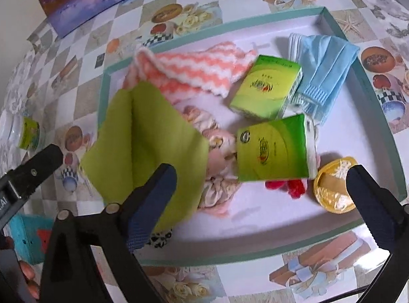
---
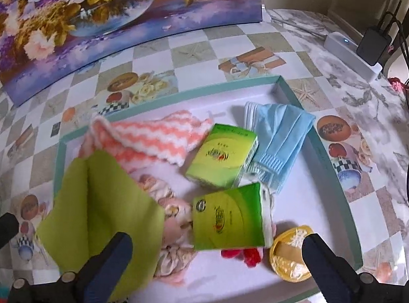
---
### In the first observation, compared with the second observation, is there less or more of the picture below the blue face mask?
more

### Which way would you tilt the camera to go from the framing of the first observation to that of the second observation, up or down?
up

